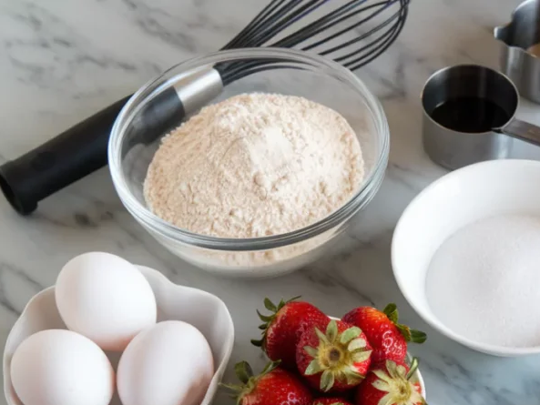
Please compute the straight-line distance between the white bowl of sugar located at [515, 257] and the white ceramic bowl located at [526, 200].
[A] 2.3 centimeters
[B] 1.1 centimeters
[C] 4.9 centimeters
[C]
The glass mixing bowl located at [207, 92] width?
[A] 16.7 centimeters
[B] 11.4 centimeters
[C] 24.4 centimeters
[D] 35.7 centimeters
[A]
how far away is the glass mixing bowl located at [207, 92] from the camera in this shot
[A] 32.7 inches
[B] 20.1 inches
[A]
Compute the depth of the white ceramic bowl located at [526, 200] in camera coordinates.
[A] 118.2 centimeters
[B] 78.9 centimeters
[B]
